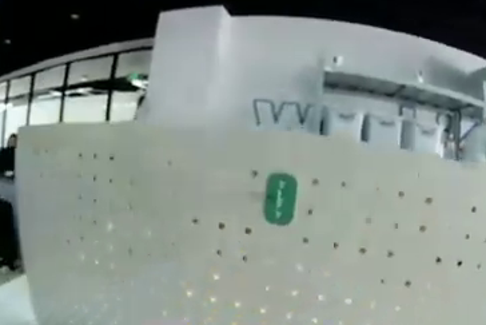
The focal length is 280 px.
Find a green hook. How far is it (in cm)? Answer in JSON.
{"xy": [279, 198], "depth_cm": 23.7}
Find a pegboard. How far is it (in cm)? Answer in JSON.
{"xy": [374, 270], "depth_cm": 22.2}
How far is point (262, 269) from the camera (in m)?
0.253
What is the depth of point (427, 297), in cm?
21.0
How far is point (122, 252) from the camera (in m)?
0.297
